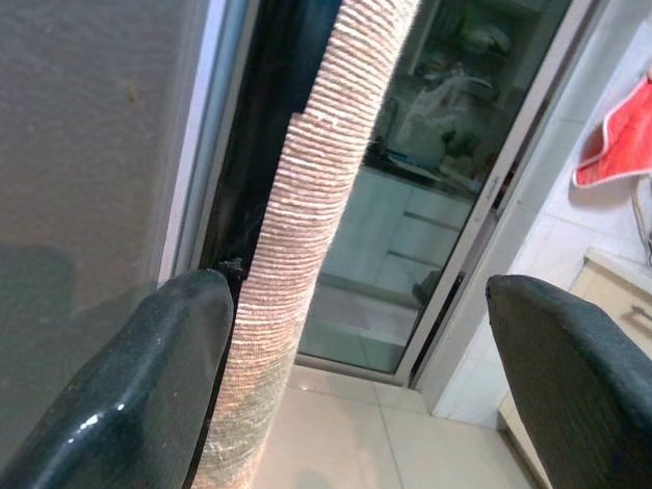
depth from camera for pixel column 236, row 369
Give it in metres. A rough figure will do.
The camera is 0.11 m from pixel column 236, row 369.

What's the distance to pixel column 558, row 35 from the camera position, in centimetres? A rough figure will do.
Depth: 115 cm.

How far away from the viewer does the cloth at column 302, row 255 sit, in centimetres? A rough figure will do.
The camera is 10 cm from the cloth at column 302, row 255.

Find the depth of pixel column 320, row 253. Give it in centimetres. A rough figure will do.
11 cm, roughly.

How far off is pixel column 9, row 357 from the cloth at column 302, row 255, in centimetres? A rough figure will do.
Straight line: 8 cm.

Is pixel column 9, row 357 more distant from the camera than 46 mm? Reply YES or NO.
YES.

